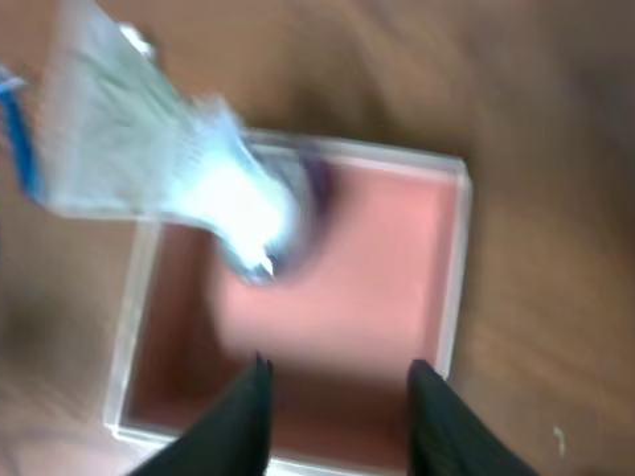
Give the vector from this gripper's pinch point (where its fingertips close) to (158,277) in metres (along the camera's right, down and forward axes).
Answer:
(-0.114, -0.008, 0.207)

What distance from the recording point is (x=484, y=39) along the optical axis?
355mm

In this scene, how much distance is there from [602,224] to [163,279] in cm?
33.9

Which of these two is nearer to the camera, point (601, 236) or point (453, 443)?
point (453, 443)

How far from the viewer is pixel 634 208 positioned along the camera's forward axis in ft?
1.070

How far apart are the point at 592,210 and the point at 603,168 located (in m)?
0.036

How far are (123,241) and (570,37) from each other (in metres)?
0.415

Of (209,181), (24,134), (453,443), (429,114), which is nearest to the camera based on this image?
(453,443)

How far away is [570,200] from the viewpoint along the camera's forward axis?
0.333 meters

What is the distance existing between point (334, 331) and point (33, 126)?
0.324 metres

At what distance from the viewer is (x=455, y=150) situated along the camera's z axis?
34.8cm

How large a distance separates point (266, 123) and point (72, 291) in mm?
219

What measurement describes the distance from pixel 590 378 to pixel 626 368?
0.028 meters

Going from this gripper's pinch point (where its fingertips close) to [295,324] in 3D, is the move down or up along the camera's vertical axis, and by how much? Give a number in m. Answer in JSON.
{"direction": "down", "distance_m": 0.035}

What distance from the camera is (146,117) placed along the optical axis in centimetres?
17.6

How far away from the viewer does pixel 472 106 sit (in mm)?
350

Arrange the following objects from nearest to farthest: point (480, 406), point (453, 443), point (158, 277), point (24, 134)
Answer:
point (453, 443) → point (158, 277) → point (480, 406) → point (24, 134)

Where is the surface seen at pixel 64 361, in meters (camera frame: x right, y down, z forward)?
(-0.211, 0.104, 0.367)

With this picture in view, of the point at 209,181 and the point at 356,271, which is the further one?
the point at 356,271

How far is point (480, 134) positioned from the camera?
34.7 centimetres

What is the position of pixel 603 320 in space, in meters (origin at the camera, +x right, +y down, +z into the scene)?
(0.222, 0.064, 0.320)

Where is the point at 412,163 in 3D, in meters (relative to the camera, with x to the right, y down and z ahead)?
(0.077, -0.060, 0.343)

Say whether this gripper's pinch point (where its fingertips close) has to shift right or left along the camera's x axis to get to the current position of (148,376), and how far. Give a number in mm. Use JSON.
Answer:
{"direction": "left", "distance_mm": 124}

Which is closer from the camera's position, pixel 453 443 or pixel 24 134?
pixel 453 443

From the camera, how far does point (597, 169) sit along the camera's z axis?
1.091 ft

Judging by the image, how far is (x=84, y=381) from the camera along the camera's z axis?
364 millimetres

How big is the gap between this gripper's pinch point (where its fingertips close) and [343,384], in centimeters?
25.6
